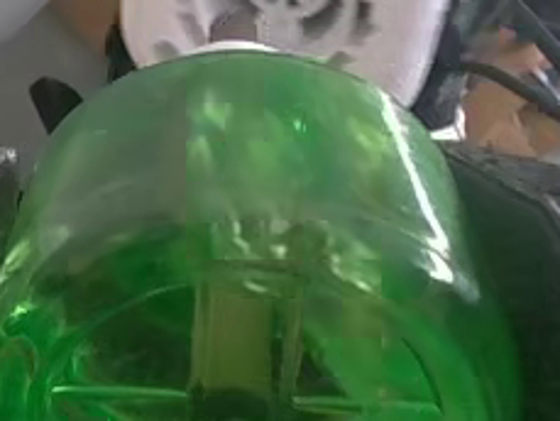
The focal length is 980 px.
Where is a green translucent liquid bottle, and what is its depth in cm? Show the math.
Pixel: (248, 361)
Edges: (6, 260), (516, 399)
Size in pixels = sqrt((516 - 6)^2 + (399 - 260)^2) = 529 px
True size ≈ 4.2 cm
Distance from the camera = focal length * true size / size in pixels = 980 * 4.2 / 529 = 7.8 cm
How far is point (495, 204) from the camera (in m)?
0.083
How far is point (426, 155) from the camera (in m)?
0.089
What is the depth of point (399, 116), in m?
0.094
